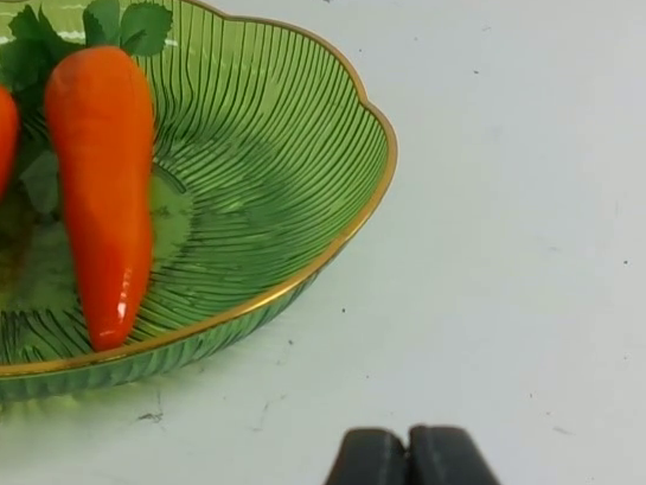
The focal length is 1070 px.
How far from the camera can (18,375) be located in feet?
0.93

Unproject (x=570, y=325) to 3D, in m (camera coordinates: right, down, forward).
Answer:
(0.085, 0.028, 0.365)

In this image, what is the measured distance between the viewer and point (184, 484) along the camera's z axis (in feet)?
1.00

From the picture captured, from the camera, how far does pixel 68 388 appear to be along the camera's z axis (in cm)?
30.3

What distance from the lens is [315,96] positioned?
16.97 inches

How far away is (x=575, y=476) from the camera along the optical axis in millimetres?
310

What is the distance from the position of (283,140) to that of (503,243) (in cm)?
9.8

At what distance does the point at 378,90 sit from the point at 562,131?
87mm

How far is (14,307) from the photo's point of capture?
1.184ft

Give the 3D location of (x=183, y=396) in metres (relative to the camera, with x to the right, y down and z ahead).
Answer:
(-0.043, 0.047, 0.333)

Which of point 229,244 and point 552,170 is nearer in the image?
point 229,244

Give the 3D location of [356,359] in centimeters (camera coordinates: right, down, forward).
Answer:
(1.1, 3.8, 34.8)

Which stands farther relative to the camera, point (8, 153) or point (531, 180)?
point (531, 180)

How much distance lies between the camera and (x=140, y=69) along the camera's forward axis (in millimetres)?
429

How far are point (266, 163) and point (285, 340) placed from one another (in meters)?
0.10

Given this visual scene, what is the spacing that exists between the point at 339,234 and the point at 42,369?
0.10 m

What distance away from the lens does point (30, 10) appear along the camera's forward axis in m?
0.47

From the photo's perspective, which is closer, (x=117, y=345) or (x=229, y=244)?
(x=117, y=345)

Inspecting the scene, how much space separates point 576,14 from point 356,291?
27.4 cm

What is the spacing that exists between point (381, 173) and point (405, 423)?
0.09m

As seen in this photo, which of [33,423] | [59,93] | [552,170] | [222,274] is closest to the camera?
[33,423]

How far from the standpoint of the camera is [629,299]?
37.6 centimetres

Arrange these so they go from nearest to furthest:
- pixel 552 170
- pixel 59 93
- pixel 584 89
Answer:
pixel 59 93, pixel 552 170, pixel 584 89
